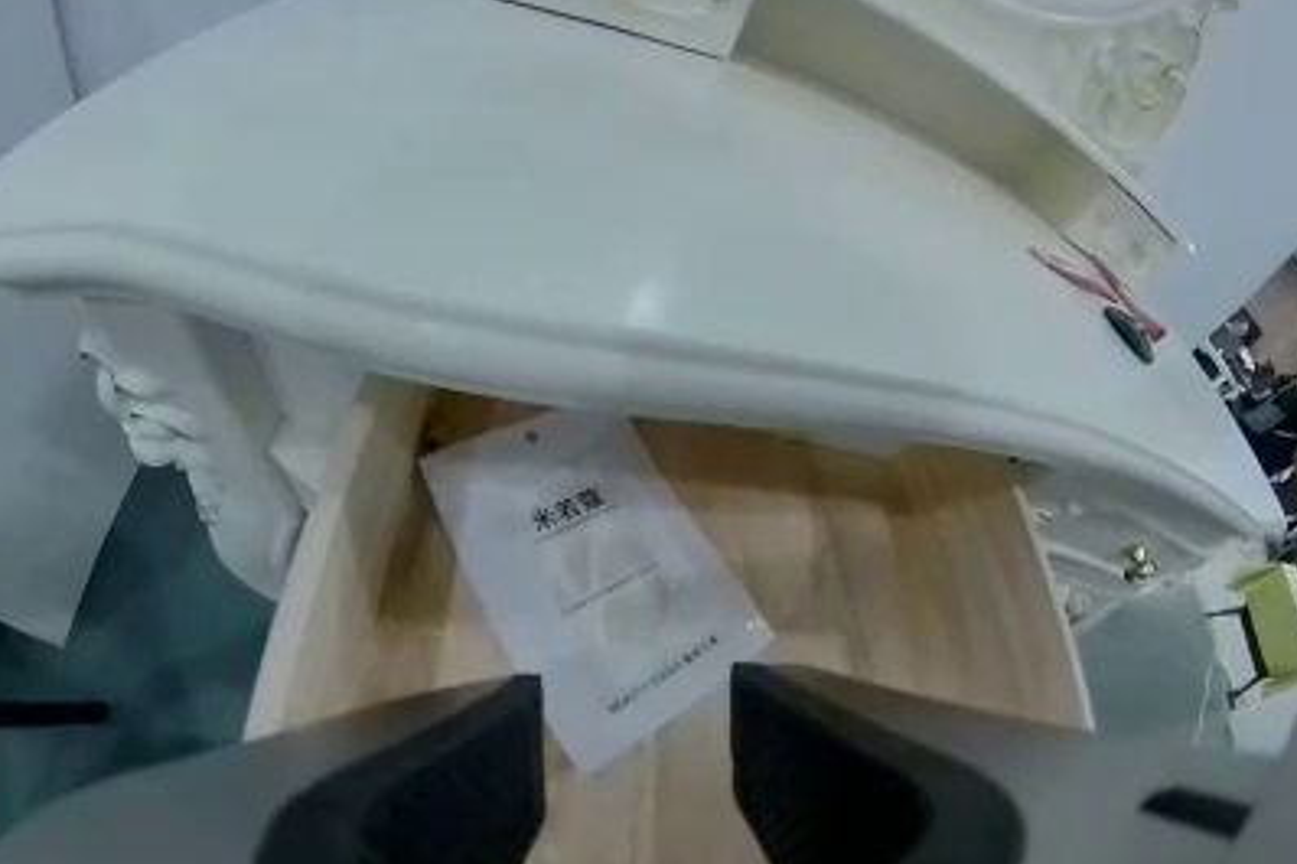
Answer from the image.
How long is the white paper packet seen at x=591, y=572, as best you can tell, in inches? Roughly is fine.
~6 in.
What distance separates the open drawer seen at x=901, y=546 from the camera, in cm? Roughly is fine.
~28 cm.
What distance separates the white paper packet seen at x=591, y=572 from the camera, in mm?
~217 mm.
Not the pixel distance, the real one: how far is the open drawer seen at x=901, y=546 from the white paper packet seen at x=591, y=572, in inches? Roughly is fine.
~8 in.
